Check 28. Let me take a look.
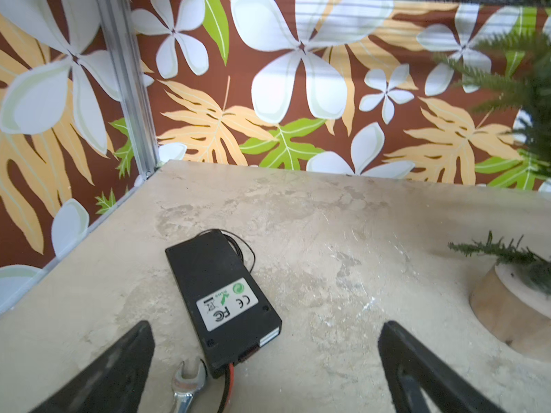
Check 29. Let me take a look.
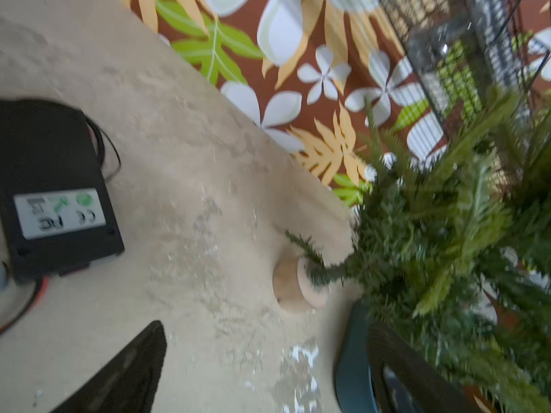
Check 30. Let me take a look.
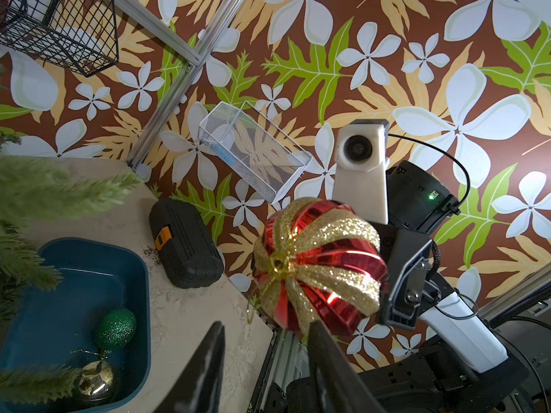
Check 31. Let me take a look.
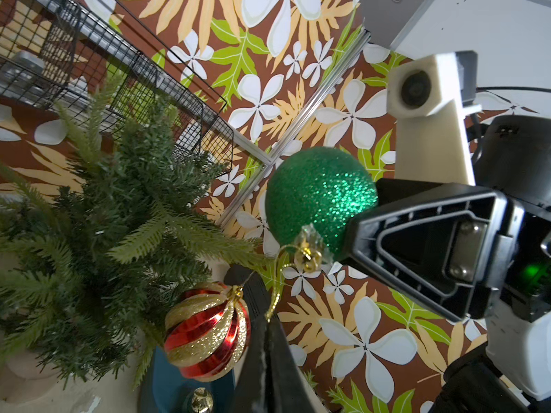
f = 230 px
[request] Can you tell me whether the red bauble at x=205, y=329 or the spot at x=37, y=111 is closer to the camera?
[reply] I'd say the red bauble at x=205, y=329.
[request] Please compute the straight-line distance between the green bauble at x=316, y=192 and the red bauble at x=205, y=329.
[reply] Looks like 5.8 inches.
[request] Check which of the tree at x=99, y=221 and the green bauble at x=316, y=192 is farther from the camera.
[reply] The tree.
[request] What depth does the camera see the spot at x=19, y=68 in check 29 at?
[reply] About 8.4 inches.
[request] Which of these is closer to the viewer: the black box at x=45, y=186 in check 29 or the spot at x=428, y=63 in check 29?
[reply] The black box at x=45, y=186 in check 29, I think.
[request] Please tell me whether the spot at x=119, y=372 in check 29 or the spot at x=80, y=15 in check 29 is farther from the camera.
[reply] My answer is the spot at x=80, y=15 in check 29.
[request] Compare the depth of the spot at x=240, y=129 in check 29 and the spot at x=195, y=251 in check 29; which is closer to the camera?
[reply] Going with the spot at x=195, y=251 in check 29.
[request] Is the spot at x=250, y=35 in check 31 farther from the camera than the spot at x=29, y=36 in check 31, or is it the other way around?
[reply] It's the spot at x=250, y=35 in check 31.
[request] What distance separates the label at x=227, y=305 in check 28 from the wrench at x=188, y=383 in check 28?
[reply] Somewhere around 2.4 inches.
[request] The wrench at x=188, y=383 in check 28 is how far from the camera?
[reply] Somewhere near 7.0 inches.
